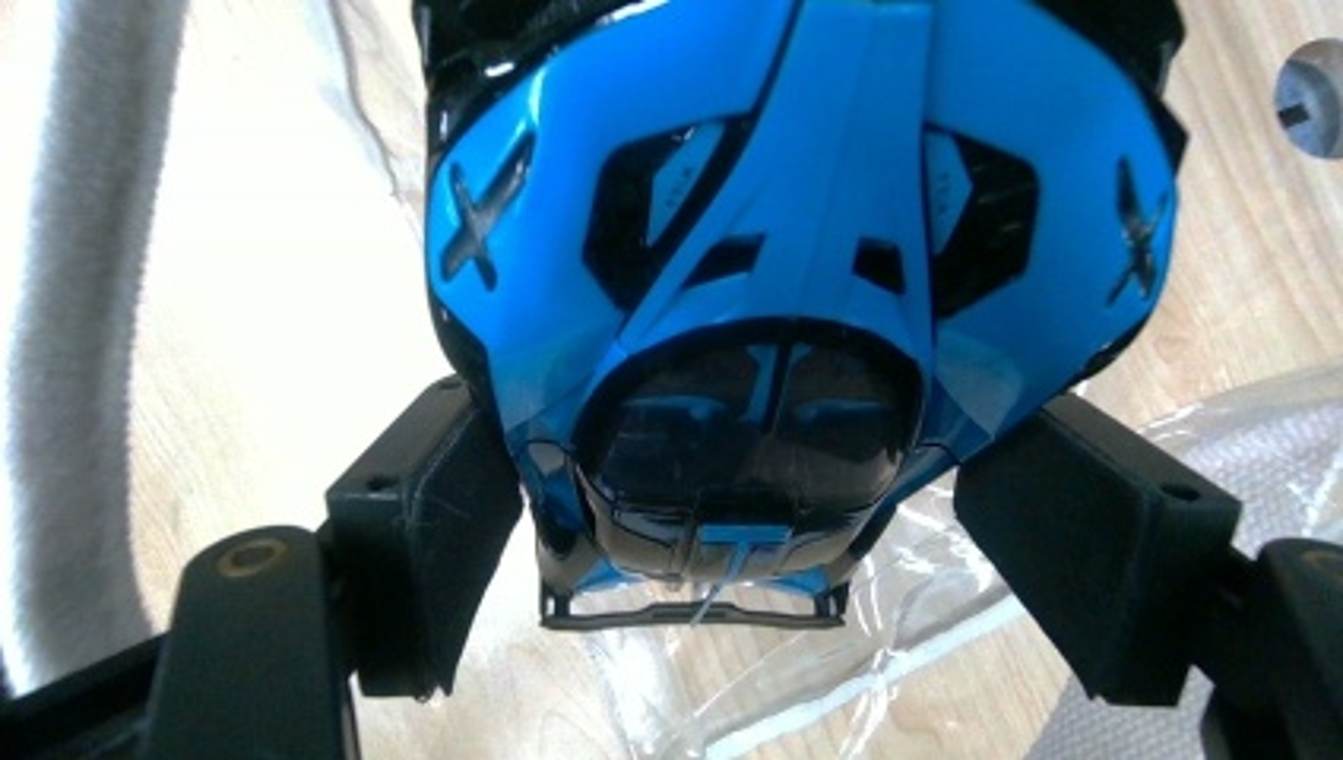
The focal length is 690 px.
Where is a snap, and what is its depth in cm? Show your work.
Pixel: (1309, 99)
Opposite edges: (1308, 45), (1308, 153)
Size in the image = 153 − 45 = 108 px
Actual size ≈ 4.4 cm
Depth = focal length × actual size ÷ size in the image = 690 × 4.4 ÷ 108 = 28.1 cm
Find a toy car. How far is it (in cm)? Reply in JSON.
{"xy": [802, 270], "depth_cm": 5.6}
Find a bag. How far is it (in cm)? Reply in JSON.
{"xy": [885, 619], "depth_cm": 26.5}
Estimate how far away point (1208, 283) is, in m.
0.279
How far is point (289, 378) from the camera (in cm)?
24.5
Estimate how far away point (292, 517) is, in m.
0.245
